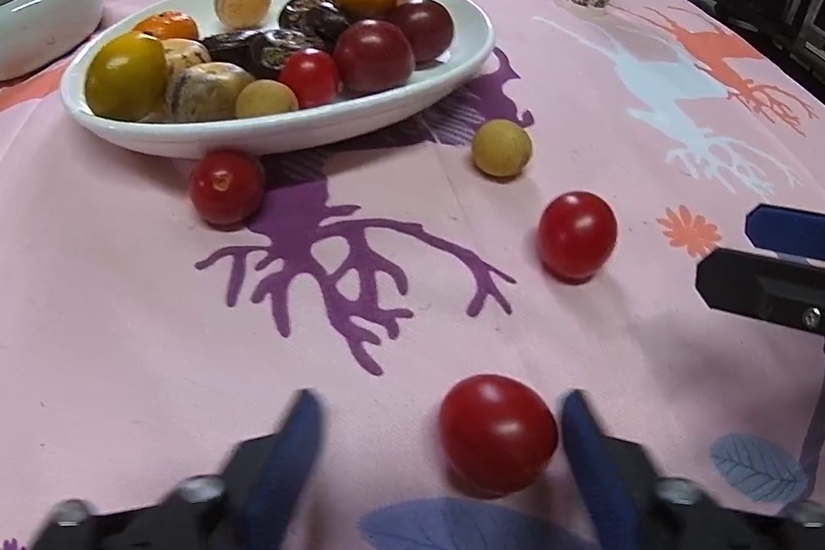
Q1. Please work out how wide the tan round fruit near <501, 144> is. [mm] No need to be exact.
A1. The true width of the tan round fruit near <501, 144> is 25 mm.

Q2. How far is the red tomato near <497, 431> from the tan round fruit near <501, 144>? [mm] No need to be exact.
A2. The Euclidean distance from the red tomato near <497, 431> to the tan round fruit near <501, 144> measures 125 mm.

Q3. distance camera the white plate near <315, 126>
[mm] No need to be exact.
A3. The white plate near <315, 126> has a depth from the camera of 169 mm.

